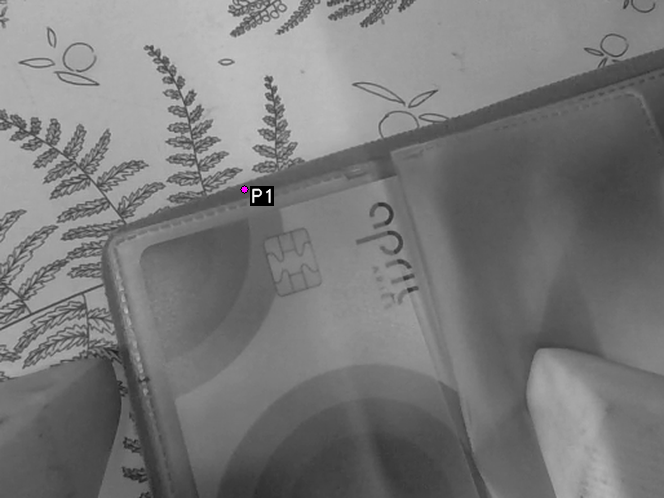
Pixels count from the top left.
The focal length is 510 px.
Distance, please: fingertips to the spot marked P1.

The spot marked P1 is 4.1 centimeters away.

